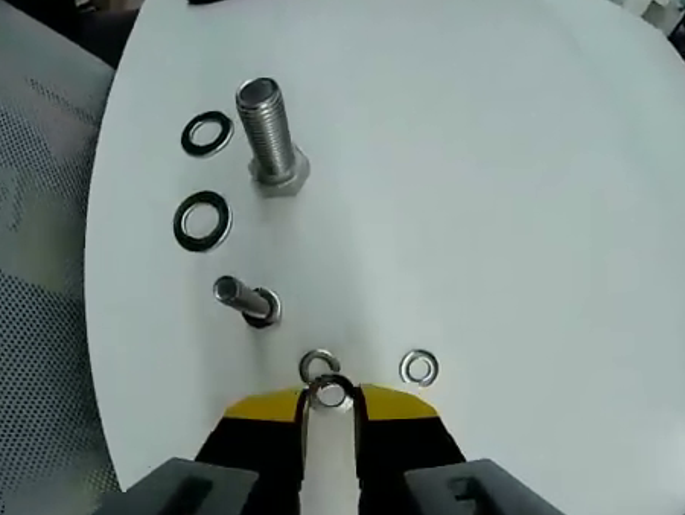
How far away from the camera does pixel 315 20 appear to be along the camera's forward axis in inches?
8.62

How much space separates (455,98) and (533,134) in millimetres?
64

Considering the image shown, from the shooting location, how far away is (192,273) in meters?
0.159

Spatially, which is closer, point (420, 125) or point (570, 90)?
point (420, 125)

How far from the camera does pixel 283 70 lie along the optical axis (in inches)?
7.86

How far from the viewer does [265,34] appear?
0.213 meters

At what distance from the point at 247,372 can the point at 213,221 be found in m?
0.083

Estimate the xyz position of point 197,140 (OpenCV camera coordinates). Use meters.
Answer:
(-0.092, -0.074, 0.181)

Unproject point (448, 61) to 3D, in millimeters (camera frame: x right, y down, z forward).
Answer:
(86, -151, 209)

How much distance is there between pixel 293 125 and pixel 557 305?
0.196m

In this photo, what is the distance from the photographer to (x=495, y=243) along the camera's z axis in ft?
0.556

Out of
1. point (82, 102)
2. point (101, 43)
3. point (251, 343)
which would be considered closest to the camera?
point (251, 343)

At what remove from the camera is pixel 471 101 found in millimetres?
198

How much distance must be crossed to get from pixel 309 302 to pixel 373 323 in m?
0.033

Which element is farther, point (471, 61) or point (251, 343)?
point (471, 61)

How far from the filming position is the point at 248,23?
0.715 ft

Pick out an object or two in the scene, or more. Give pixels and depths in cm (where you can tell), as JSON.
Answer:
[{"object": "table", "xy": [542, 113], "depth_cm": 20.1}, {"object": "washer", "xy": [331, 392]}, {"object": "small stud", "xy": [245, 297], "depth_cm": 10.6}]

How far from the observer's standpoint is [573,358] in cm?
15.2
